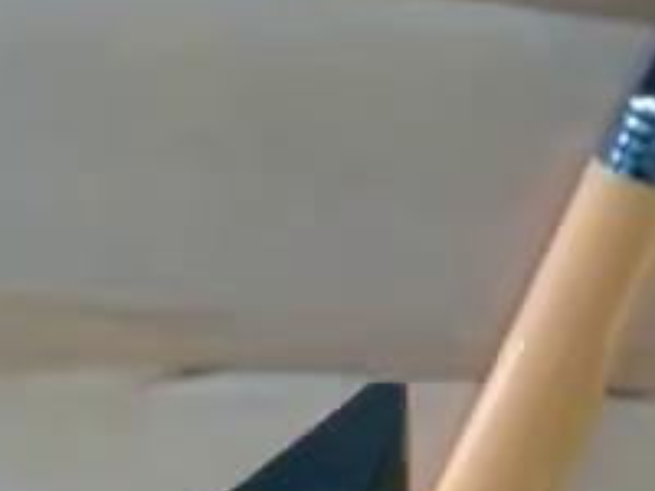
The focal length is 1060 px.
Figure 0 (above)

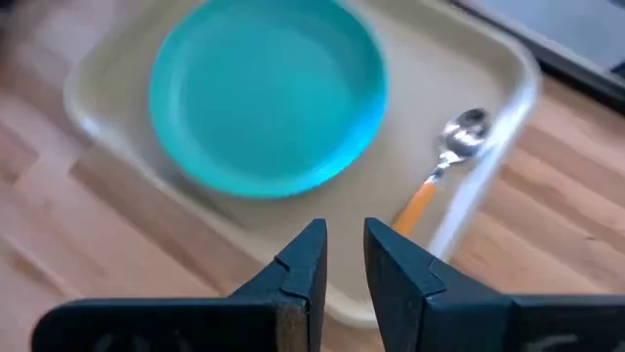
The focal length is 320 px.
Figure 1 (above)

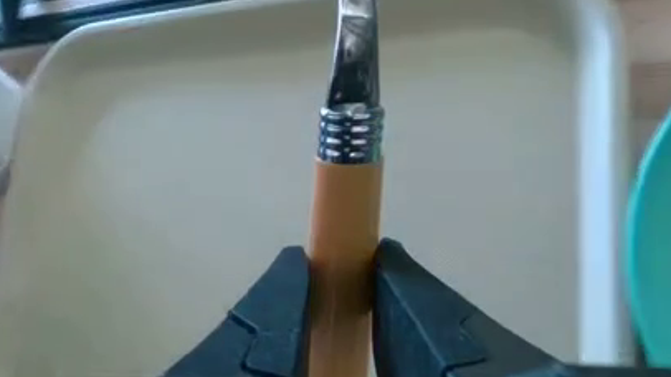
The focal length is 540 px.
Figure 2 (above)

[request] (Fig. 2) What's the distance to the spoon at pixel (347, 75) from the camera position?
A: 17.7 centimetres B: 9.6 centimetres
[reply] B: 9.6 centimetres
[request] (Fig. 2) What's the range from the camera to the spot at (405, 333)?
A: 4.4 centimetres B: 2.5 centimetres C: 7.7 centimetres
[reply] C: 7.7 centimetres
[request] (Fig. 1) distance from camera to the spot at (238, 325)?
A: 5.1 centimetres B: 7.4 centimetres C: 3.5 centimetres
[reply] C: 3.5 centimetres
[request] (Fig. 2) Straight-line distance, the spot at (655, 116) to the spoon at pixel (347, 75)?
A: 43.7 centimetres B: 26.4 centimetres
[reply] B: 26.4 centimetres
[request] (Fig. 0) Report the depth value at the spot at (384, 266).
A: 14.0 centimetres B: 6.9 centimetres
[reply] A: 14.0 centimetres
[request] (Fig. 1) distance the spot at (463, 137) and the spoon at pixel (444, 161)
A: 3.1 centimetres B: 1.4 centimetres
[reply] A: 3.1 centimetres
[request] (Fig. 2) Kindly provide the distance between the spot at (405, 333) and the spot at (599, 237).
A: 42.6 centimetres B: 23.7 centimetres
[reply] B: 23.7 centimetres
